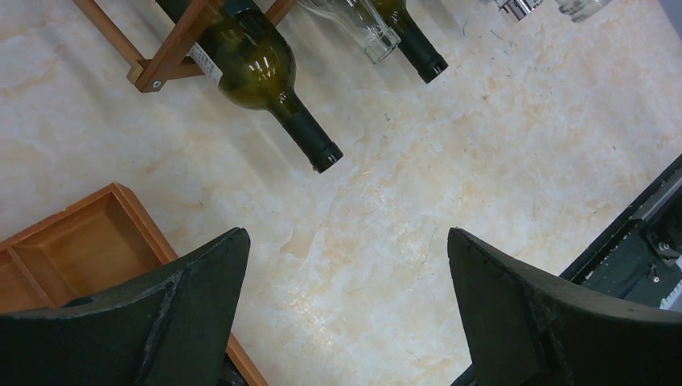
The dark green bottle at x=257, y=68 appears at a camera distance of 11 in.
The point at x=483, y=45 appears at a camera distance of 19 in.
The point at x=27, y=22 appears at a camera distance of 13 in.
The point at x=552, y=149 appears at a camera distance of 20 in.
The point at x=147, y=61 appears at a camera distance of 11 in.
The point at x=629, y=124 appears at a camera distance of 22 in.
